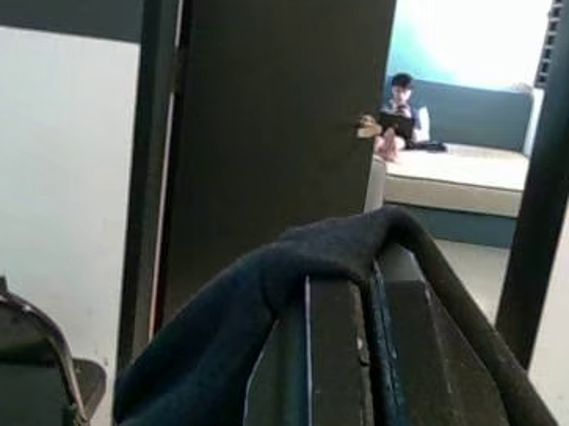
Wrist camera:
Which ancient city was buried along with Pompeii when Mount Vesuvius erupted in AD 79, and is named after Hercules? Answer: The city was Herculaneum.
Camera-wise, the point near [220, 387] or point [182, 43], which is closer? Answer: The point near [220, 387]
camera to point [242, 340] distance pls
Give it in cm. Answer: About 10.0 cm
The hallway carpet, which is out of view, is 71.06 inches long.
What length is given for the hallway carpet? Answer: 71.06 inches
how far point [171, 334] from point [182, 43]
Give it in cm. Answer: About 111.8 cm
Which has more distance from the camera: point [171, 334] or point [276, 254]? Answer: Point [171, 334]
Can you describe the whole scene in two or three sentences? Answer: In the foreground, dark fabric lies over the gripper, with a dark door standing open behind it. Through the doorway, a person sits on a pale, bed-like surface in a brightly lit room. Part of a dark chair shows at the lower left, beside a white wall.
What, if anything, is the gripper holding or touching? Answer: A dark navy cloth is draped over the gripper.
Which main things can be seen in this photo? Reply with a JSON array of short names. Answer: ["dark cloth", "gripper", "door", "door handle", "person", "bed or padded bench", "chair", "wall", "floor"]
